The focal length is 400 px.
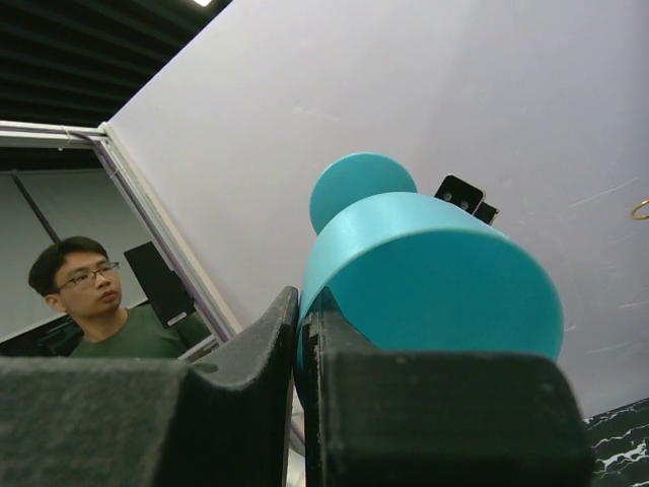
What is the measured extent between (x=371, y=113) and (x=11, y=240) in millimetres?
2941

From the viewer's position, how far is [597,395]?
2.198 ft

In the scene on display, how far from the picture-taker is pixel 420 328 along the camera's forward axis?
7.23 inches

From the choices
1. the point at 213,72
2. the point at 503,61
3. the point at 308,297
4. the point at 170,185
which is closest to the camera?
the point at 308,297

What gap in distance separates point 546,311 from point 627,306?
667 millimetres

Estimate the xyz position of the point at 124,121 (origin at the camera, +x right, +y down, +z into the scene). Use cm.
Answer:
(-41.9, -26.2, 82.4)

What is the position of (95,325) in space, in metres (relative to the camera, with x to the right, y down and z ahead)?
(-0.684, 0.232, 1.179)

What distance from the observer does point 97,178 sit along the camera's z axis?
3483 millimetres

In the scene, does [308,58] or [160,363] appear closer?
[160,363]

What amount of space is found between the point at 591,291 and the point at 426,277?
620 mm

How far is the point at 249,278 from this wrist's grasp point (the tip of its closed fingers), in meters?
0.695

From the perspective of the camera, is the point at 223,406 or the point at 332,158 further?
the point at 332,158

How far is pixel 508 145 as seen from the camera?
2.102 feet

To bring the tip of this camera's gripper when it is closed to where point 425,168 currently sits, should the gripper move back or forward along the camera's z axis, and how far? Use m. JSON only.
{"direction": "forward", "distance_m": 0.535}

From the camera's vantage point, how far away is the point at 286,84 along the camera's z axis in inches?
28.22

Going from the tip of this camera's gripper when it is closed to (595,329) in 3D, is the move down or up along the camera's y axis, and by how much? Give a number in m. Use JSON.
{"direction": "down", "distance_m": 0.121}

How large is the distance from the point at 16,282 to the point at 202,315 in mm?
2450

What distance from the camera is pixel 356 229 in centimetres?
14.3

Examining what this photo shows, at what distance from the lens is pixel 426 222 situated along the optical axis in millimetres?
129

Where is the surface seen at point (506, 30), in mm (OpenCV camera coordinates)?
(278, -332, 606)

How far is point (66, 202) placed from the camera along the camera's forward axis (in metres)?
3.135

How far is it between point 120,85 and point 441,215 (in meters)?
3.271

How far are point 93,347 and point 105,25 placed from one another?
1940 millimetres

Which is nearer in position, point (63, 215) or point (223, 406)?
point (223, 406)

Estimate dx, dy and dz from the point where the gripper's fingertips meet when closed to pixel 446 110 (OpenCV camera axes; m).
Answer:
(0.208, -0.243, 0.505)

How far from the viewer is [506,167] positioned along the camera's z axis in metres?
0.649

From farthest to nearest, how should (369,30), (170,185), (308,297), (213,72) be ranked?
(170,185) → (213,72) → (369,30) → (308,297)
